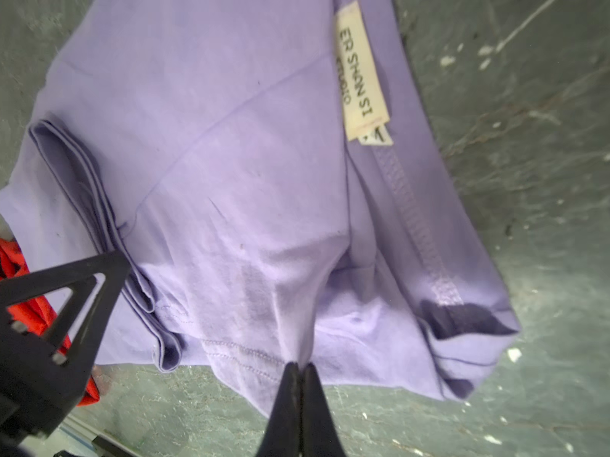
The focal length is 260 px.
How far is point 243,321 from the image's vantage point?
144 millimetres

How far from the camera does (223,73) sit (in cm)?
10.9

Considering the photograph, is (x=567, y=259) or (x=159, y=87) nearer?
(x=567, y=259)

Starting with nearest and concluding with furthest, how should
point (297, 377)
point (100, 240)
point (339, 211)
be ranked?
point (297, 377), point (339, 211), point (100, 240)

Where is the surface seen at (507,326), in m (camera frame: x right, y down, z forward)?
(0.078, 0.035, 0.099)

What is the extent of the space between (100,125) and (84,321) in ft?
0.341

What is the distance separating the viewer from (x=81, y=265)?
142 mm

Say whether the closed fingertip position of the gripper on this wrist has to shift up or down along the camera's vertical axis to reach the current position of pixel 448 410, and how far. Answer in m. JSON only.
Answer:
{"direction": "down", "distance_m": 0.032}

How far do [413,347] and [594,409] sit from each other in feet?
0.219

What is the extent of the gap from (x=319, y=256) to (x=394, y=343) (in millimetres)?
49

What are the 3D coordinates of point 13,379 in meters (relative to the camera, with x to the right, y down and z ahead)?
(-0.121, 0.059, 0.105)

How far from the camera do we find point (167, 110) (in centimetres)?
12.6

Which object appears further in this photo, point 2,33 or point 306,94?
point 2,33

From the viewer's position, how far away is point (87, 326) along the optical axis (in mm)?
136

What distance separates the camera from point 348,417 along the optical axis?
0.156m

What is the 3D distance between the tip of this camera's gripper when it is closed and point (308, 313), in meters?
0.025

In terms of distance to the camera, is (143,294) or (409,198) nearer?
(409,198)

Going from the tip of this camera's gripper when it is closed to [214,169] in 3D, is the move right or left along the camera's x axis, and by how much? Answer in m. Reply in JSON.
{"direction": "left", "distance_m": 0.043}

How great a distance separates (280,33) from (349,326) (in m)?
0.119

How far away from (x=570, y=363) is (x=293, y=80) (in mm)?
146

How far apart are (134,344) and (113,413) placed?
23.2 centimetres

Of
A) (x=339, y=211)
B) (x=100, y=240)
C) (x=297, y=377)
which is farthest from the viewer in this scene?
(x=100, y=240)

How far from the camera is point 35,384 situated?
109 millimetres

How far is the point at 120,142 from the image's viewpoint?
14.6 centimetres

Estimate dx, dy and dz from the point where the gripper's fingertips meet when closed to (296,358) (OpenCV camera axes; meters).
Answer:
(-0.002, 0.003, 0.018)

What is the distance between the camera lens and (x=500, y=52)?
0.079 meters

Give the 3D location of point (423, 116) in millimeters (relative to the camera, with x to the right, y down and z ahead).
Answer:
(42, -37, 92)
